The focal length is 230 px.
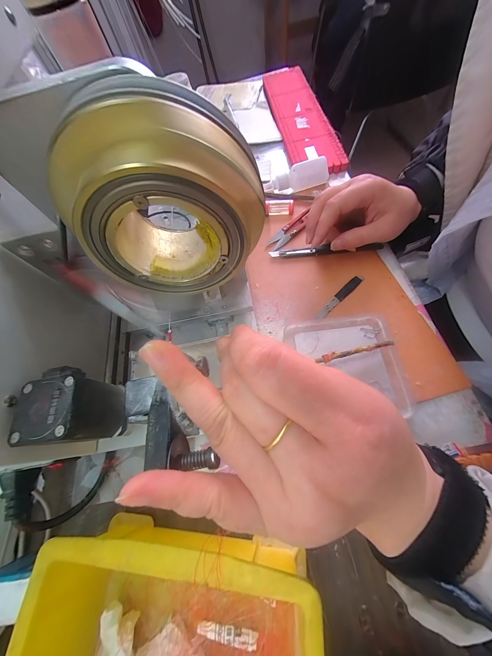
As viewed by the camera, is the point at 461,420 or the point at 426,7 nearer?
the point at 461,420

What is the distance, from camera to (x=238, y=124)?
1.402ft

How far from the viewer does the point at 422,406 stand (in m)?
0.212

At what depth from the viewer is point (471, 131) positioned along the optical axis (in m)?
0.183

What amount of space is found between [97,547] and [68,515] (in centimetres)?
8.6

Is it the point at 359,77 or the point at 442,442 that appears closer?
the point at 442,442

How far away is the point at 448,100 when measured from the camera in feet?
3.840

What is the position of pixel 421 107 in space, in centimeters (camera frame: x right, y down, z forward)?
(95.5, -120.6, 122.9)

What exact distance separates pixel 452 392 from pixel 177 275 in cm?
26.8

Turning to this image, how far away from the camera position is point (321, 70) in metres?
0.839

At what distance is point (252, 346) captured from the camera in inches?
3.40

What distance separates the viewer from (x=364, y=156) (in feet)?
4.644

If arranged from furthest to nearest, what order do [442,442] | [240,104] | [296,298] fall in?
[240,104]
[296,298]
[442,442]

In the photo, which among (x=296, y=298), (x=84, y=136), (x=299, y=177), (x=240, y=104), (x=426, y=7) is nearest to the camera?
(x=84, y=136)

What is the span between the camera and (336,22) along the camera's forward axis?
0.721 m

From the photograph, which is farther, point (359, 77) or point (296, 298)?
point (359, 77)

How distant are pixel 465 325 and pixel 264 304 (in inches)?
10.51

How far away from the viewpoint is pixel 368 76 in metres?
0.828

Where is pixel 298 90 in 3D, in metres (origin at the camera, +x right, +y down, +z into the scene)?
(0.103, -0.465, 0.440)

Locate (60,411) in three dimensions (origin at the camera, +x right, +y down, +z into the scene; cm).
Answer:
(-11.9, 5.4, 14.5)

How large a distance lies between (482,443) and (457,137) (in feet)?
0.863

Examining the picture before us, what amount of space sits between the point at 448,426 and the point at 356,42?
1.168 metres

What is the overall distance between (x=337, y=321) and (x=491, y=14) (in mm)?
238
